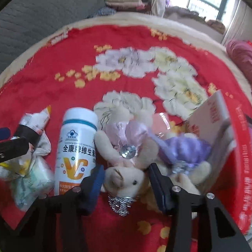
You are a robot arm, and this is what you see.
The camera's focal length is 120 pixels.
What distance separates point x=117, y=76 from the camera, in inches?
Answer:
8.9 in
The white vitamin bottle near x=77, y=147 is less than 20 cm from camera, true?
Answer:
yes
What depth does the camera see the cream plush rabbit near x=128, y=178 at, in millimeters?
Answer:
95 mm
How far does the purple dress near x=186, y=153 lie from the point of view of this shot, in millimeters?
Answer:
99 mm
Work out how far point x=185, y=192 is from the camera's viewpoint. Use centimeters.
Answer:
6.6 cm
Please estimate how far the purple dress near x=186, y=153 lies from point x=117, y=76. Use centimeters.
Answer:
19.2 cm
